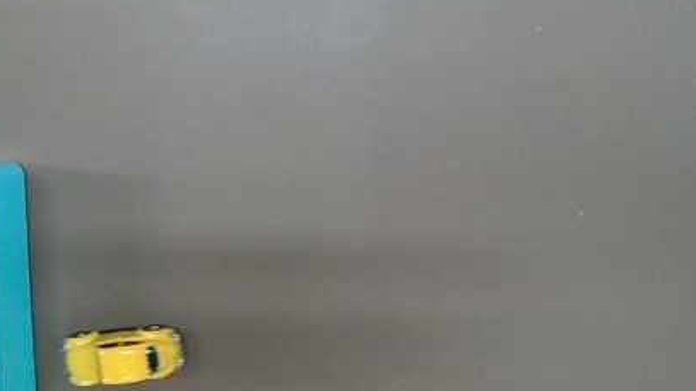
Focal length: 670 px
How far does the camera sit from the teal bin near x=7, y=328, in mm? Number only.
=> 555
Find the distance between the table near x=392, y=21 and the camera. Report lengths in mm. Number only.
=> 569
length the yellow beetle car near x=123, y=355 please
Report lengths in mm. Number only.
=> 101
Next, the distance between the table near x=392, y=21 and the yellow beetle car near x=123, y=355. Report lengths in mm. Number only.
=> 366
